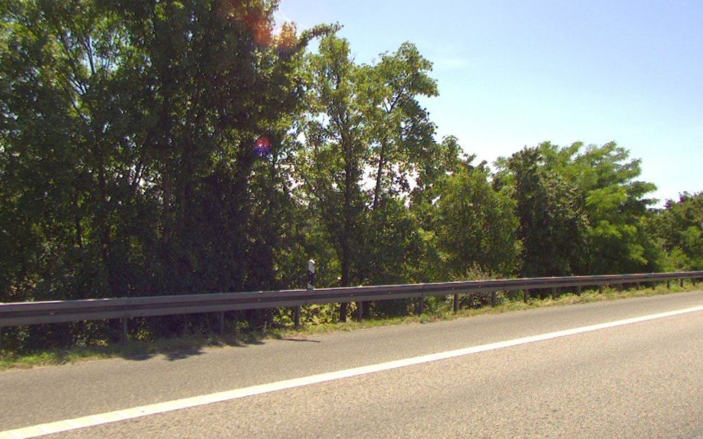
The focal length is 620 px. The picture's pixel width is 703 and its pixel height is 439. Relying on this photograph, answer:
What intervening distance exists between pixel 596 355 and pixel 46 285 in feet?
30.9

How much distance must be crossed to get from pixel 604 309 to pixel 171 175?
11.7 metres

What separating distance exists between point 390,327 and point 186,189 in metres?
5.41

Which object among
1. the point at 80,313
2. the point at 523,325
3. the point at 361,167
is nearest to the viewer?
the point at 80,313

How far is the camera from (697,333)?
40.9 ft

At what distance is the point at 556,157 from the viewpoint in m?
41.2

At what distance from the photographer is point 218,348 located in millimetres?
9496

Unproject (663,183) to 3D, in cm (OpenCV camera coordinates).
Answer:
(1725, -187, 3884)

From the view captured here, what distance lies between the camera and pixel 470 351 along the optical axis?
383 inches

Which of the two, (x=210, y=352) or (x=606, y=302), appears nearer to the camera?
(x=210, y=352)

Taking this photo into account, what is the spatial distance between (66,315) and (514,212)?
86.5 ft

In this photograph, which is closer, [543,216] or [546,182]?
[543,216]

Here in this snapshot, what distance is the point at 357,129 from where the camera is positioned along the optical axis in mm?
19601

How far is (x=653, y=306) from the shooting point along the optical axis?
62.6 ft

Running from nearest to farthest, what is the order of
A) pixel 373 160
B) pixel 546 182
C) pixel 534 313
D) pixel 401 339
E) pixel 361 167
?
pixel 401 339
pixel 534 313
pixel 361 167
pixel 373 160
pixel 546 182

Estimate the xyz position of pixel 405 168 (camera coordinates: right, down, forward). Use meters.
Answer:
(1.83, -1.76, 23.20)

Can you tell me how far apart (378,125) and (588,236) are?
70.2 ft

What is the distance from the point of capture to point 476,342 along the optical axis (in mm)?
10773

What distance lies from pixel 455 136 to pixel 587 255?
17.3 metres

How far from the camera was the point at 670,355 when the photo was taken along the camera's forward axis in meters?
9.92

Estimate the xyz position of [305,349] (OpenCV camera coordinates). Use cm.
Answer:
(-72, 194, 958)

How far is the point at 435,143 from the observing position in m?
20.8

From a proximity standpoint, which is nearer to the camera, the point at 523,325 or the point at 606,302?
the point at 523,325
